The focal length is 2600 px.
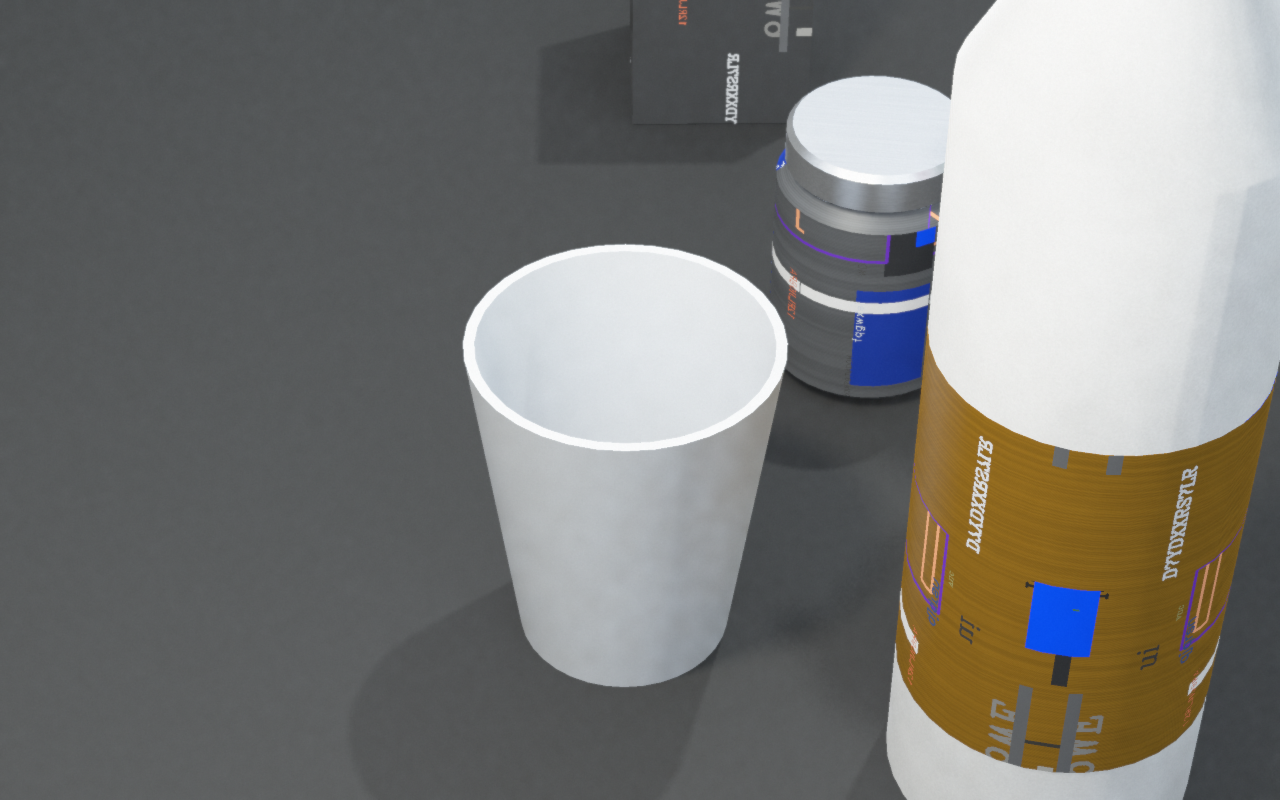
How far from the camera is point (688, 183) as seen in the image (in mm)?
974

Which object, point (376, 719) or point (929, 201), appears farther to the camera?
point (929, 201)

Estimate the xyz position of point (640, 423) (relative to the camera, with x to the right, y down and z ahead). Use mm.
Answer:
(0, 7, 799)

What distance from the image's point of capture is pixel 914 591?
0.70 metres

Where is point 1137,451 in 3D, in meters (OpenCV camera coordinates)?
(0.120, 0.012, 0.626)

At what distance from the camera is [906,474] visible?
0.85 m

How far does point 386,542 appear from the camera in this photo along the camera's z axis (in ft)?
2.71

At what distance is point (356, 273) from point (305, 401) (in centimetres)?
7.1

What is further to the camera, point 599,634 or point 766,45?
point 766,45

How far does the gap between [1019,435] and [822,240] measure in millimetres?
214

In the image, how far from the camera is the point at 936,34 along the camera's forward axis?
1.05 metres

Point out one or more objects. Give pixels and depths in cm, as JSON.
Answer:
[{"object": "cup", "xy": [621, 513], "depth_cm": 71.9}]

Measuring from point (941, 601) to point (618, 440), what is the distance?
0.490 feet

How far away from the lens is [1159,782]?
719 millimetres

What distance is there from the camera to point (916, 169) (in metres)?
0.82

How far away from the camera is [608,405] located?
79.5 centimetres

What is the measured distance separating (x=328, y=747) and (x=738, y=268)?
26.2 centimetres

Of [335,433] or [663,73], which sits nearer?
[335,433]
